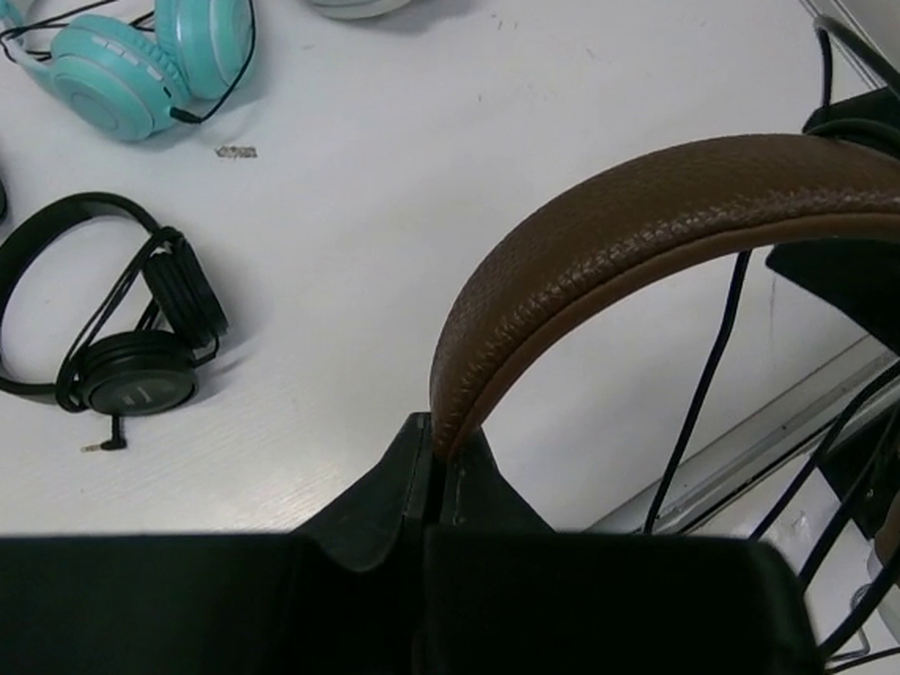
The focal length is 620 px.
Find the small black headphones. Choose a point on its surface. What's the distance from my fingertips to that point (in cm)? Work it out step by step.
Where the fingertips would meet: pixel (446, 432), depth ≈ 14.9 cm
Small black headphones: pixel (131, 373), depth ≈ 37.0 cm
Forward = object depth − fingertip depth = 37.0 − 14.9 = 22.1 cm
Right of the fingertips ≈ -19.9 cm
Down from the fingertips ≈ -1.0 cm
Distance = √(forward² + right² + down²) = √(22.1² + (-19.9)² + (-1.0)²) = 29.8 cm
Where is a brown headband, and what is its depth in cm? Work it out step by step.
Location: (677, 208)
Edges: (434, 356), (886, 157)
Span in pixels = √((886 − 434)² + (356 − 157)²) = 494 px
True span ≈ 8.2 cm
Depth = focal length × true span ÷ span in pixels = 620 × 8.2 ÷ 494 = 10.3 cm
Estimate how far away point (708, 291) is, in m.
0.505
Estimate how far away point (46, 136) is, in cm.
46.3
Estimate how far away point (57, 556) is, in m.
0.034
